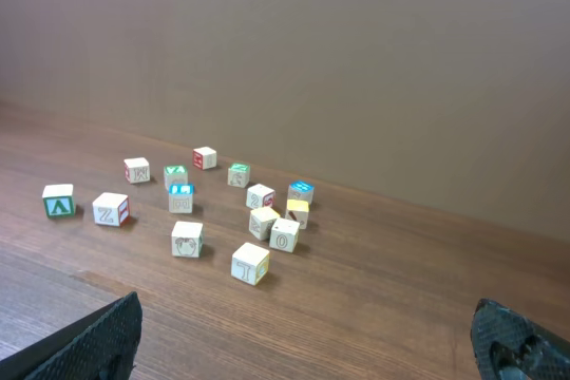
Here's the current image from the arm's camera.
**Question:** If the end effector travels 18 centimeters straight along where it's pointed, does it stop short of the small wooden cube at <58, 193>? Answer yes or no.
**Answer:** Yes.

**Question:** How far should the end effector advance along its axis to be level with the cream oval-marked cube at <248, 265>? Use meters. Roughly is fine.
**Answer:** 0.22 meters.

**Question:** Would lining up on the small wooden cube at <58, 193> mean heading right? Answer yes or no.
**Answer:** No.

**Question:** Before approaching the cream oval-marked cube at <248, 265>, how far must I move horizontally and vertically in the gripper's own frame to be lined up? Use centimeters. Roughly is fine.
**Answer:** Left: 6 centimeters, down: 15 centimeters.

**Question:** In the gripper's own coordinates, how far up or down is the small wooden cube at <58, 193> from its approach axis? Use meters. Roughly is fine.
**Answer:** Down: 0.11 meters.

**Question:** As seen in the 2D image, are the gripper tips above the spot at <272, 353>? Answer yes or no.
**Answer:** Yes.

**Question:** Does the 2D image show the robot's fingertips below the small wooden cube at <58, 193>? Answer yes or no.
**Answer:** Yes.

